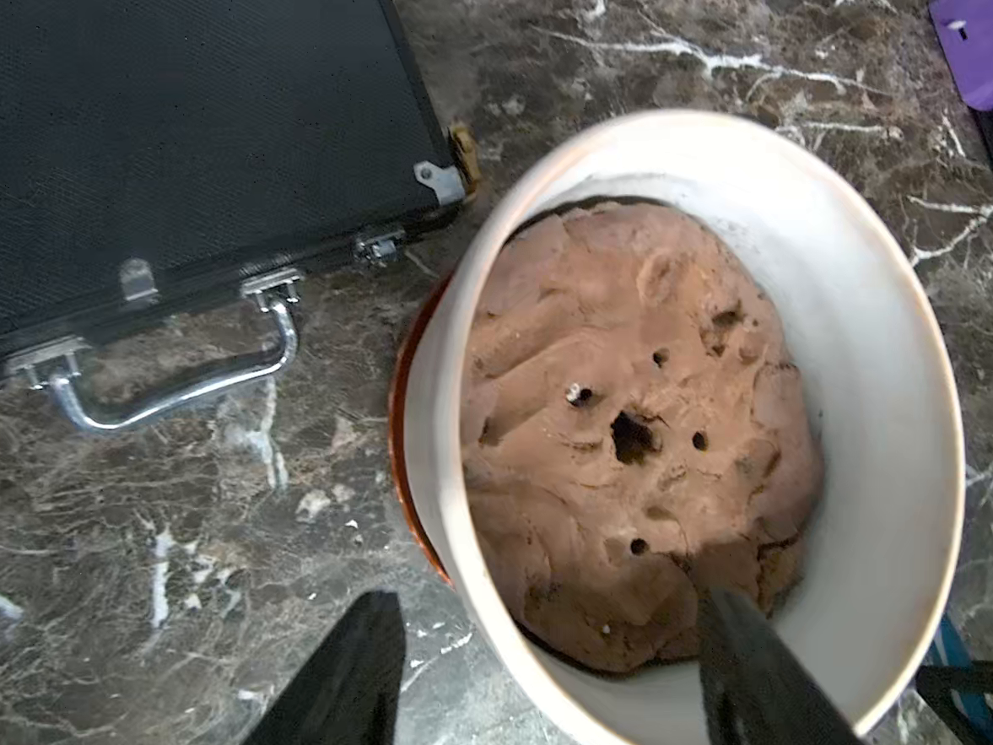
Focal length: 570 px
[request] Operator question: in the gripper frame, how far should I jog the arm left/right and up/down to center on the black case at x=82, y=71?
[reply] left 20.4 cm / up 5.7 cm
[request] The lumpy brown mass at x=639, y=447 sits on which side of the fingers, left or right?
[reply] right
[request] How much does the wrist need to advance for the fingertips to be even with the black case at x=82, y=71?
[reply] 20.0 cm
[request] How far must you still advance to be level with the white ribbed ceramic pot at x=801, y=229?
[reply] 16.7 cm
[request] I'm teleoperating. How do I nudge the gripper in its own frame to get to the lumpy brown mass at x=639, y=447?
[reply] right 3.8 cm / down 7.4 cm / forward 12.3 cm
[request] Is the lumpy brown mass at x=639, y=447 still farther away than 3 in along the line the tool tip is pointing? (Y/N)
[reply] Y
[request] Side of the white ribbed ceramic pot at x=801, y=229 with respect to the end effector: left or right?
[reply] right
